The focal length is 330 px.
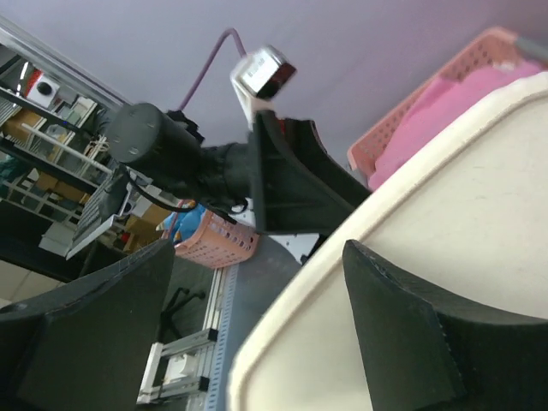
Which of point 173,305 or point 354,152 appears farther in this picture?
point 173,305

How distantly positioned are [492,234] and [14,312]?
0.465 ft

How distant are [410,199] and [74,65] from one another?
0.69 m

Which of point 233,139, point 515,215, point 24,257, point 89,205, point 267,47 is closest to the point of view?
point 515,215

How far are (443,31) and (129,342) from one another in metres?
0.61

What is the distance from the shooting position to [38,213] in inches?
160.18

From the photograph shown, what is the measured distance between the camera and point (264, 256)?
0.83 m

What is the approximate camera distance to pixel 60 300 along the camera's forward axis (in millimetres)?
80

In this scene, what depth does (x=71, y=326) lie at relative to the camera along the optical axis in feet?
0.24

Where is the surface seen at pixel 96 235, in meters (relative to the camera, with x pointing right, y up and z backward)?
(-0.340, -0.063, -0.643)

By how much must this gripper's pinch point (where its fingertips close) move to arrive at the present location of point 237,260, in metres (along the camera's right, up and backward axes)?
(-0.084, -0.133, -0.738)

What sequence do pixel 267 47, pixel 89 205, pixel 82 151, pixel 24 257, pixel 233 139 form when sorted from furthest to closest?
pixel 82 151 > pixel 24 257 > pixel 89 205 > pixel 233 139 > pixel 267 47

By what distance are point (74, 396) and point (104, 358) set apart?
1.3 centimetres

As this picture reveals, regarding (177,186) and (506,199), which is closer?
(506,199)

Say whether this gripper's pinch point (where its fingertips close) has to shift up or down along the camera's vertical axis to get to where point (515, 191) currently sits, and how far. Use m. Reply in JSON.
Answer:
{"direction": "up", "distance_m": 0.024}

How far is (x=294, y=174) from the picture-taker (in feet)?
0.87

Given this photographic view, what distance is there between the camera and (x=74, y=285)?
0.09m

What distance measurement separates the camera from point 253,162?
26.1cm

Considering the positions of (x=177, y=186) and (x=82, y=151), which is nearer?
(x=177, y=186)

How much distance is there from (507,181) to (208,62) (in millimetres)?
552

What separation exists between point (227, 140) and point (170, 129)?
459 mm

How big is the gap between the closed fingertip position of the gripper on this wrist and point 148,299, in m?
0.05

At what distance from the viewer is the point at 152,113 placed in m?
0.27

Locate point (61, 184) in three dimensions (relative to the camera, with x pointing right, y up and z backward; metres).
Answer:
(-2.620, 0.234, -4.110)

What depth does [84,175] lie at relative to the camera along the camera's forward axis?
4.06 m

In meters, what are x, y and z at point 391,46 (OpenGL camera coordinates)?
(0.197, 0.257, -0.541)

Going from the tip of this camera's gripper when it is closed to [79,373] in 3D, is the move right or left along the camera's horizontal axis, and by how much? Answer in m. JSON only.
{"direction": "left", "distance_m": 0.039}
